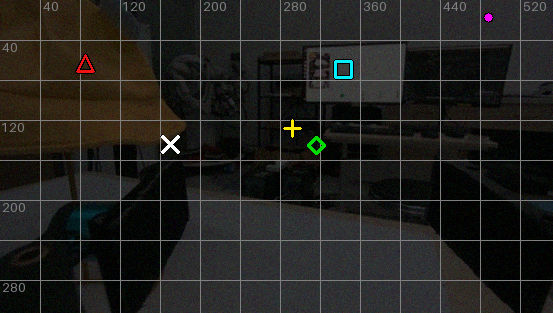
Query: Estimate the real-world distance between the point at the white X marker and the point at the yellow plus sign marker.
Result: About 4.7ft
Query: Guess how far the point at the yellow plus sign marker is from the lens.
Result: About 10.6ft
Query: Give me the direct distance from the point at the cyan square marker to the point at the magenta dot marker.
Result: About 5.9ft
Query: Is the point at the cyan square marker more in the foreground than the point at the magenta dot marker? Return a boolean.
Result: True
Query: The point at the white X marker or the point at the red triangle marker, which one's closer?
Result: The point at the red triangle marker
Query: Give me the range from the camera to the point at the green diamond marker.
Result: About 10.3ft
